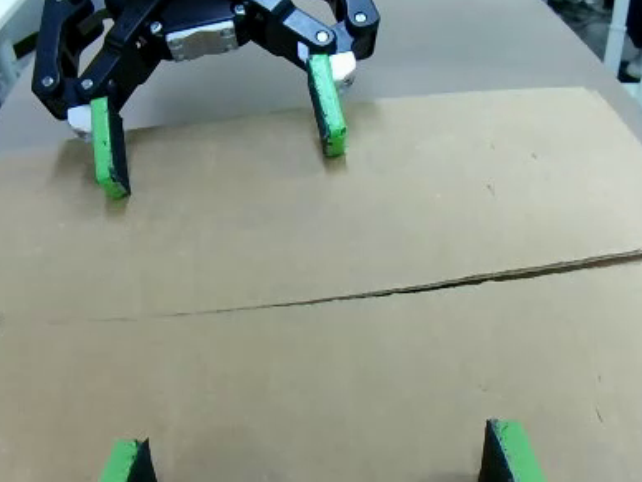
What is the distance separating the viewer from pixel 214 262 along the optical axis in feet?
0.698

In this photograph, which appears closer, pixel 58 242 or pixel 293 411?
pixel 293 411

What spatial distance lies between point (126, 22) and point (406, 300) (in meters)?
0.165

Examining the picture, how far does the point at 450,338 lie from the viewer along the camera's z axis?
0.594 ft

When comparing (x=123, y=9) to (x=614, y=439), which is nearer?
(x=614, y=439)

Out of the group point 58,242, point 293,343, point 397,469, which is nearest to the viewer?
point 397,469

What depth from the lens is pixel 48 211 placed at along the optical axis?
243 mm

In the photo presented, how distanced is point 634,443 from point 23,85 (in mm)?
631

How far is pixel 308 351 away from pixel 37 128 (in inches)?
16.91

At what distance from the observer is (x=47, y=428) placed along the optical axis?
16.1 cm

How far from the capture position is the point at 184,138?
0.906ft

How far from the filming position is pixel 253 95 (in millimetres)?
502

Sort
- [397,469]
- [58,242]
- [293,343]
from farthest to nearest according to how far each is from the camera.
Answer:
[58,242] > [293,343] > [397,469]

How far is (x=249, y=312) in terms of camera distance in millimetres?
194

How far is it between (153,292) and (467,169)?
0.134 m

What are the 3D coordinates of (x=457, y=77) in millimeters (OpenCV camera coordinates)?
(121, -143, 507)

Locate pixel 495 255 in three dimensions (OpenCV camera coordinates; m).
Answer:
(0.062, 0.005, 0.206)

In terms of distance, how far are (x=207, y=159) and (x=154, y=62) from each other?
0.177 feet

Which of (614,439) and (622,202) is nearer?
(614,439)

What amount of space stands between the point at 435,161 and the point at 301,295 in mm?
90

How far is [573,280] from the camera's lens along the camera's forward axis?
195mm

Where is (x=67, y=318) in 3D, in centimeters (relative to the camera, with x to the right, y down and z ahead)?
(-8.8, 2.7, 19.5)

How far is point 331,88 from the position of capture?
0.792 ft
